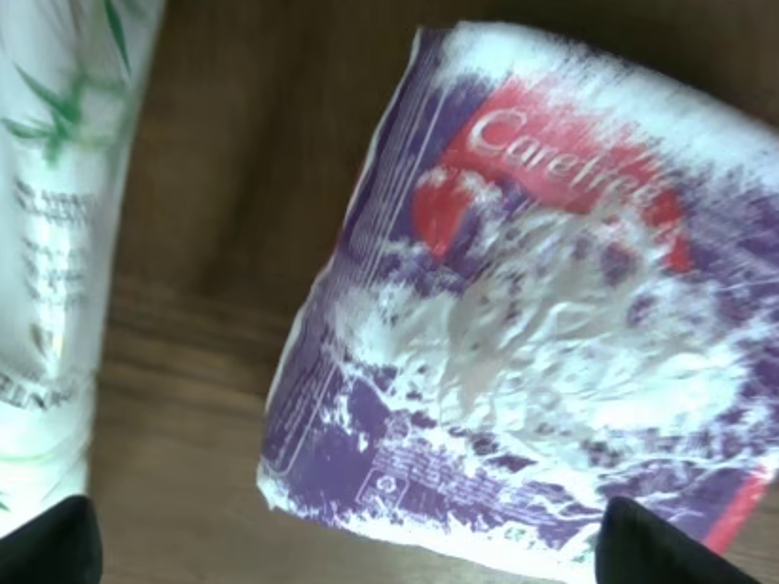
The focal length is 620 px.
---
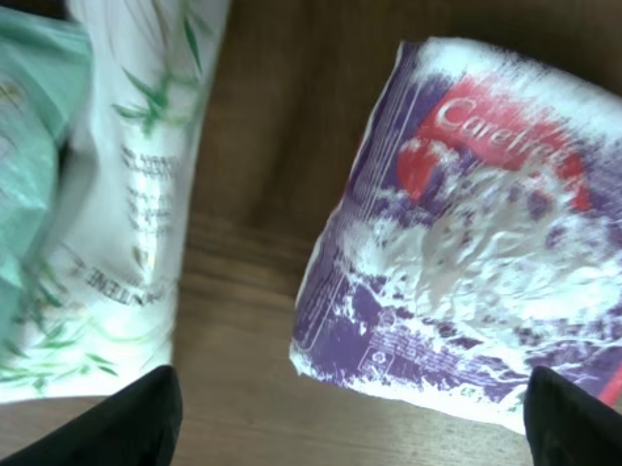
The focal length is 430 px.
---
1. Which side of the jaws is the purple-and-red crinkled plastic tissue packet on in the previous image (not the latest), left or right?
right
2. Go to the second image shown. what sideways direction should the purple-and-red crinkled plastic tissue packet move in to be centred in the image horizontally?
left
